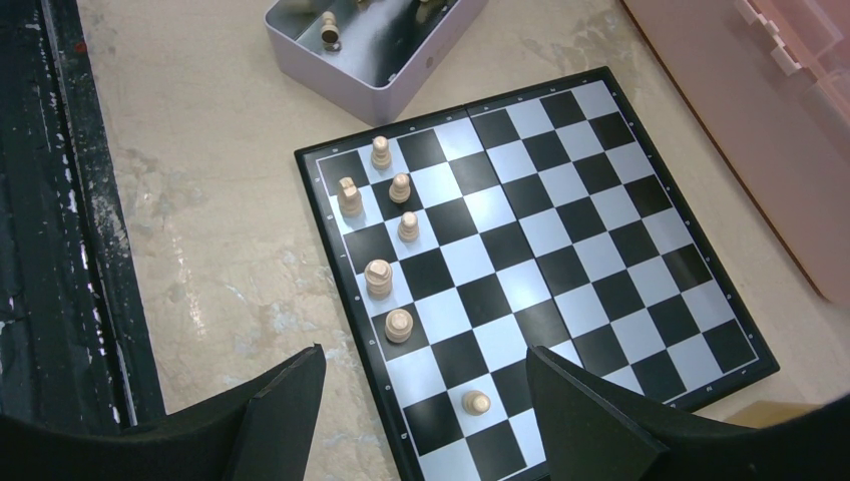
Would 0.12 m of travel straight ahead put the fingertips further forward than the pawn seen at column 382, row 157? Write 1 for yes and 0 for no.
0

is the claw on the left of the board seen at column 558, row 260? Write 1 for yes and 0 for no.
1

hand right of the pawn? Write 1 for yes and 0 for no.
1

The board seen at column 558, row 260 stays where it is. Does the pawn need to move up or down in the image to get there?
down

